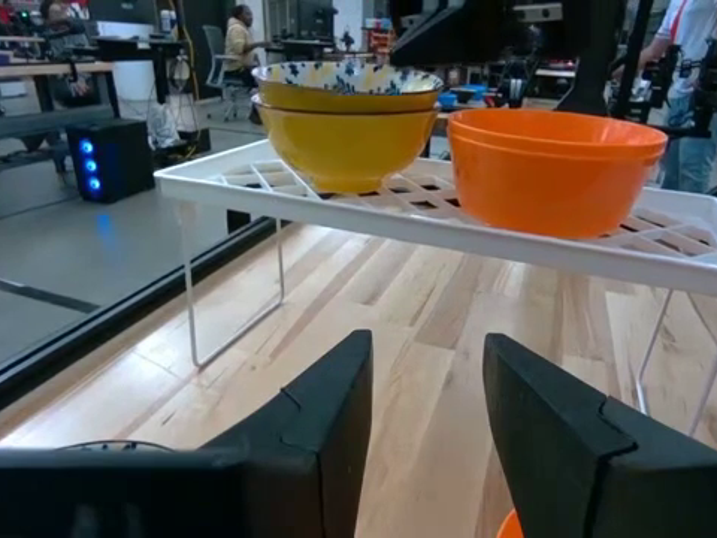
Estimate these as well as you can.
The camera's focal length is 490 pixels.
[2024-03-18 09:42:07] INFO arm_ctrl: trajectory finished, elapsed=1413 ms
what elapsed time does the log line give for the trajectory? the elapsed time was 1413 ms.
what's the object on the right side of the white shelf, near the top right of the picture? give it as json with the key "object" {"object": "orange bowl"}
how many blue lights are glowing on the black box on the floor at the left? there are three blue lights on it.
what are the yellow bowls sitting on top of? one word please rack
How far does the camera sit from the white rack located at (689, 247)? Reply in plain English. It's roughly 0.8 feet from the lens.
